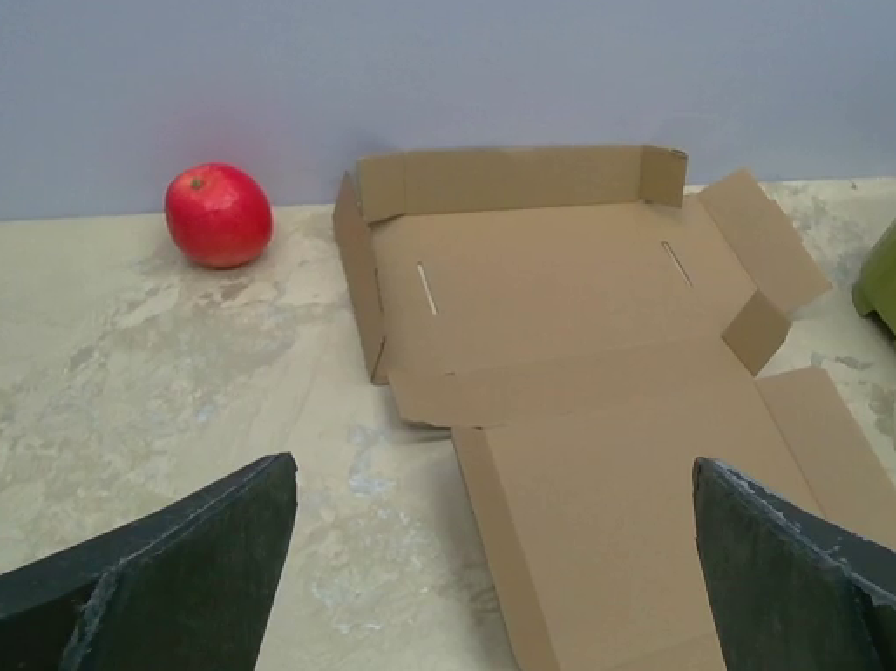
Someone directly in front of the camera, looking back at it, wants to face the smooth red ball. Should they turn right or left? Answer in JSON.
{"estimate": "right"}
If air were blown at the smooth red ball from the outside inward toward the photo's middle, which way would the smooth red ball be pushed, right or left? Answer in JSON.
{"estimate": "right"}
